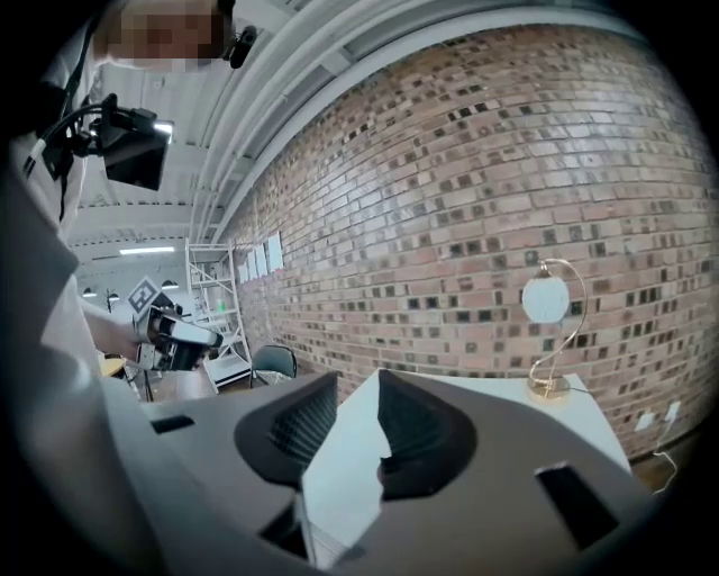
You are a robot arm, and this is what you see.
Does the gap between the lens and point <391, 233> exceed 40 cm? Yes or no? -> Yes
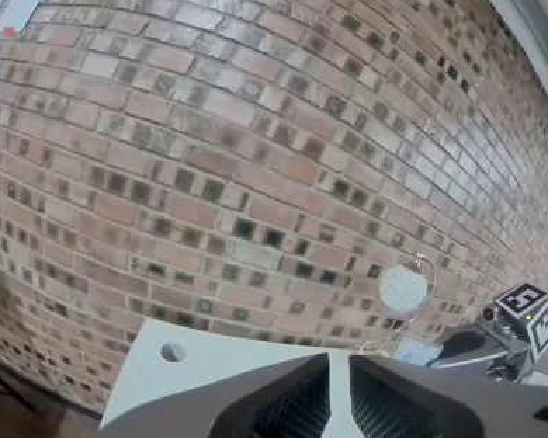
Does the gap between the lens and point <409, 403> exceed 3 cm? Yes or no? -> Yes
